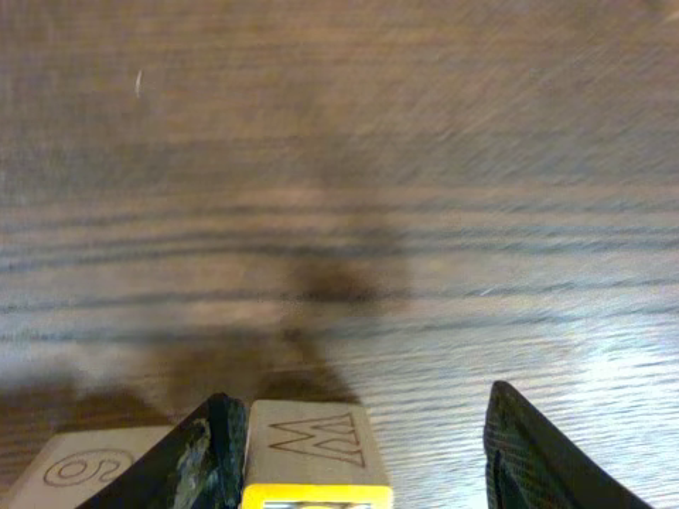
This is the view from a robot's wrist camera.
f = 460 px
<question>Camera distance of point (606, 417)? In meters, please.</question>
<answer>0.132</answer>
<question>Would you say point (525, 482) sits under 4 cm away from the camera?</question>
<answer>No.</answer>
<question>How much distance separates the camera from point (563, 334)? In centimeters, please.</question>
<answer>12.4</answer>
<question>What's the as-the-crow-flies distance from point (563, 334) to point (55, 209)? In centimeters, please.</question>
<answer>13.0</answer>
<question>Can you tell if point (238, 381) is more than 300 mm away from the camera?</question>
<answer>No.</answer>
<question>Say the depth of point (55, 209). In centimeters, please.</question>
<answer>10.2</answer>
